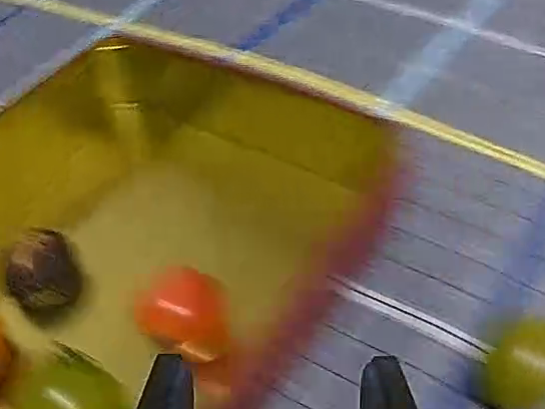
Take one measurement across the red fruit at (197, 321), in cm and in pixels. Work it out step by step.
Actual span ≈ 3.9 cm
Edge pixels: (152, 284), (231, 349)
Span in pixels = √((231 − 152)² + (349 − 284)²) = 102 px
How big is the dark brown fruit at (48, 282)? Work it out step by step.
Actual span ≈ 3.7 cm
Edge pixels: (17, 241), (70, 311)
Span in pixels = √((70 − 17)² + (311 − 241)²) = 88 px
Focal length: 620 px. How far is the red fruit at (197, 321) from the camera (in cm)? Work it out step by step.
Depth = focal length × actual span ÷ span in pixels = 620 × 3.9 ÷ 102 = 23.7 cm
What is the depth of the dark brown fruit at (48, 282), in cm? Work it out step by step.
Depth = focal length × actual span ÷ span in pixels = 620 × 3.7 ÷ 88 = 26.1 cm
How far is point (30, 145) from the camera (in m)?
0.29
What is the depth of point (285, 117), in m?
0.28
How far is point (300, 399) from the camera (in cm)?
21.6
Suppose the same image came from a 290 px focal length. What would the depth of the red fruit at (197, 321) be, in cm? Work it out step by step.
Depth = focal length × actual span ÷ span in pixels = 290 × 3.9 ÷ 102 = 11.1 cm
